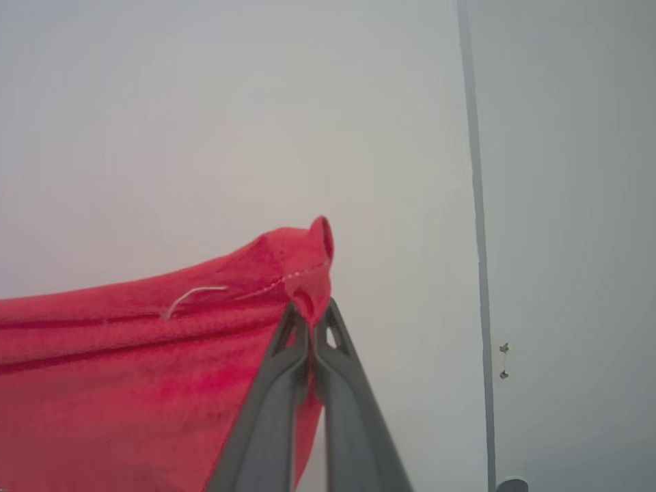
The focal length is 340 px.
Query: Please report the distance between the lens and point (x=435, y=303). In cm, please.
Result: 41.6 centimetres
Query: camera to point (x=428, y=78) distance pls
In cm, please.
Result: 42.0 centimetres
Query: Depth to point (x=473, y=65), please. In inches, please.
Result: 16.7 inches
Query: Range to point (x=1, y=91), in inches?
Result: 14.6 inches
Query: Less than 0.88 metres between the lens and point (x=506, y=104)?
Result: yes
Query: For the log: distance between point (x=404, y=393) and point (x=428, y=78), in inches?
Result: 15.3 inches
